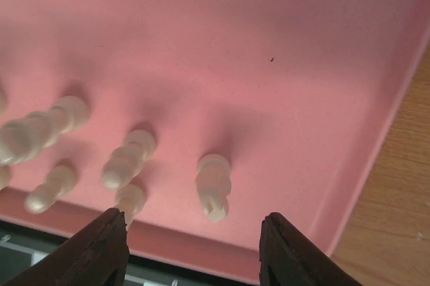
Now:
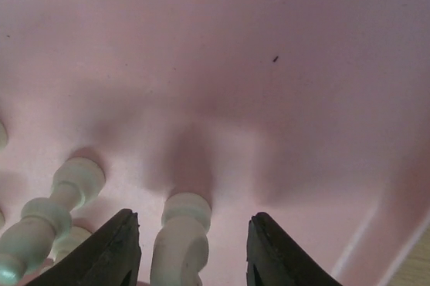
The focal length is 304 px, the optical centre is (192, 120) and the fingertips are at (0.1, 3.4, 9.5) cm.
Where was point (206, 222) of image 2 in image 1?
[227, 174]
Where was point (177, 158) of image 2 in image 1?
[207, 129]
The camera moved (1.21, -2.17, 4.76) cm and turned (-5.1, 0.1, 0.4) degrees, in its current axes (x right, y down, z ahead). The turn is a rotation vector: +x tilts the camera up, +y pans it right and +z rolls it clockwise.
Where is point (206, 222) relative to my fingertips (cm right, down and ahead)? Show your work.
Match in image 1: (227, 174)
Lens distortion: small
Without the rotation = (227, 174) rotated by (5.1, -0.1, -0.4) degrees = (226, 146)
Shift in y = 146 - 222 = -76 px
Pixels from centre = 146 - 120 = 26 px
Depth = (focal length × move down - pixels from centre × move ahead) / shift = (304 × (-2.17) - 26 × 4.76) / (-76) = (-659.68 - 123.76) / (-76) = -783.44 / (-76) = 10.3 cm
Right of the camera = (x - centre x) × depth / focal length = (206 - 192) × 10.3 / 304 = 0.5 cm
Down from the camera = (y - centre y) × depth / focal length = (222 - 120) × 10.3 / 304 = 3.5 cm
Offset = (right, down, depth) - fingertips = (0.5, 3.5, 10.3) - (0.1, 3.4, 9.5) = (0.4, 0.1, 0.8) cm
Between the fingers? maybe
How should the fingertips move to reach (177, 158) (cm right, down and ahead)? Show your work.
Match in image 1: (207, 129)
Lens distortion: small
Without the rotation = (207, 129) rotated by (5.1, -0.1, -0.4) degrees = (206, 102)
Shift in y = 102 - 158 = -56 px
Pixels from centre = 102 - 120 = -18 px
Depth = (focal length × move down - pixels from centre × move ahead) / shift = (304 × (-2.17) - (-18) × 4.76) / (-56) = (-659.68 - (-85.68)) / (-56) = -574 / (-56) = 10.2 cm
Right of the camera = (x - centre x) × depth / focal length = (177 - 192) × 10.2 / 304 = -0.5 cm
Down from the camera = (y - centre y) × depth / focal length = (158 - 120) × 10.2 / 304 = 1.3 cm
Offset = (right, down, depth) - fingertips = (-0.5, 1.3, 10.2) - (0.1, 3.4, 9.5) = (-0.6, -2.1, 0.7) cm
Between the fingers? no
